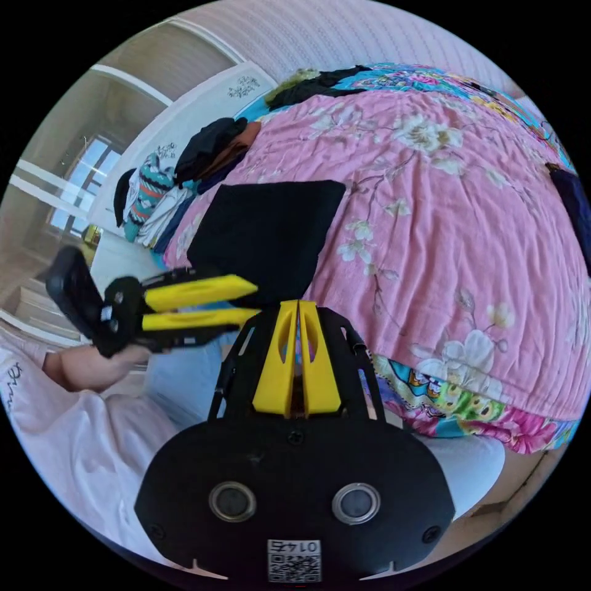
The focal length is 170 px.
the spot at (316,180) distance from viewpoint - 10.5 inches
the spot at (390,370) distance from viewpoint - 7.4 inches
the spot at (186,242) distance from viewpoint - 19.8 inches
